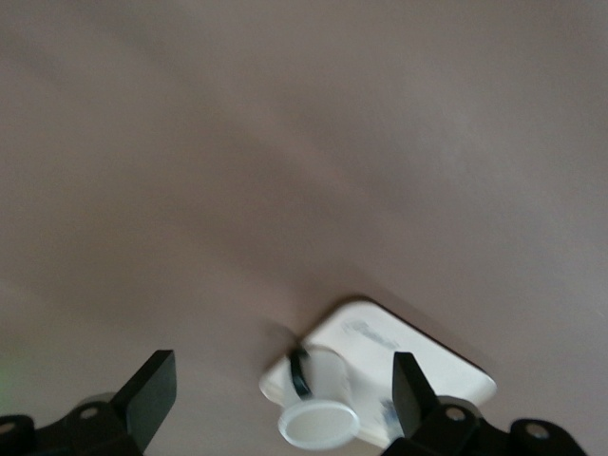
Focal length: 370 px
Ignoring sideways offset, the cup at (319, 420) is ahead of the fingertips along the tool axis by 28.2 centimeters.
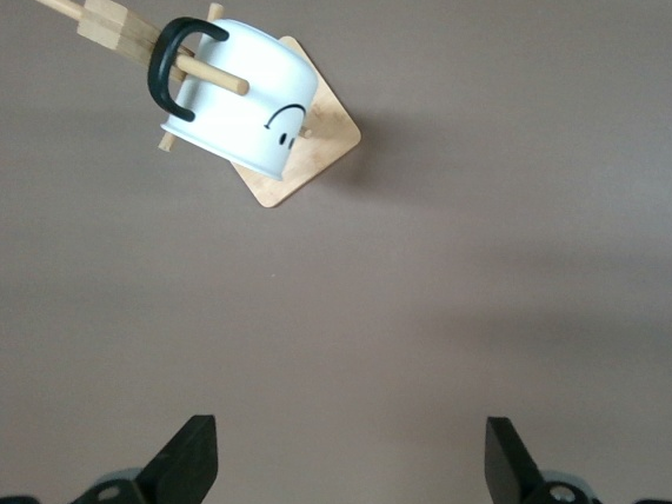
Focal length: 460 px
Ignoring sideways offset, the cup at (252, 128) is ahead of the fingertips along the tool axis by 16.3 centimeters.
